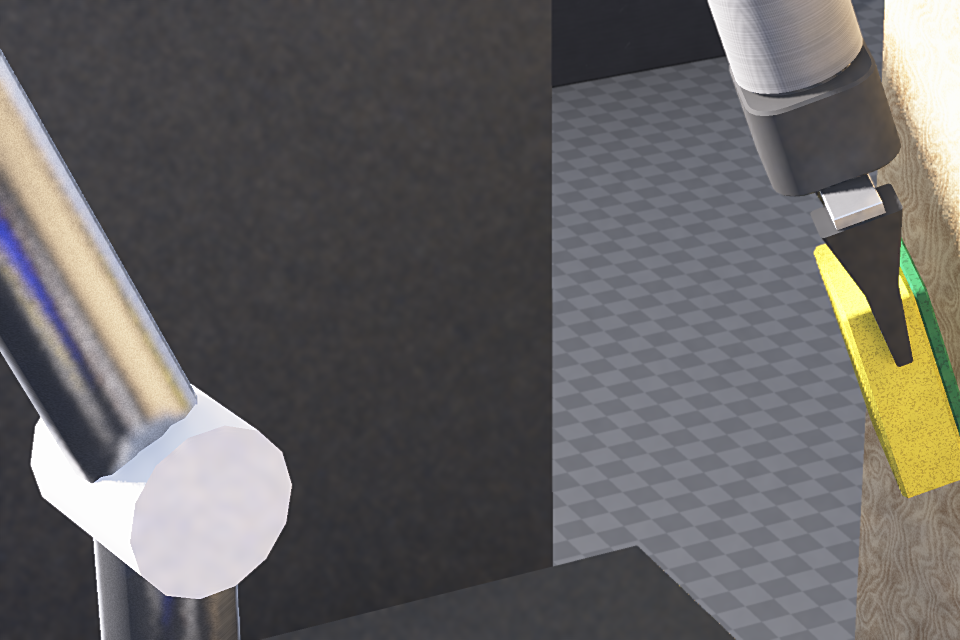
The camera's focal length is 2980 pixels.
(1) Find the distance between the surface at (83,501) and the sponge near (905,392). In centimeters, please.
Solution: roughly 40 cm
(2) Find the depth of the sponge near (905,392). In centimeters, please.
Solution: roughly 130 cm
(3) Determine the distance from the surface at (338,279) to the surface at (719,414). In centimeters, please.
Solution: roughly 171 cm
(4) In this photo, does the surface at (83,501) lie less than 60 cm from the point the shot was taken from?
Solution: no
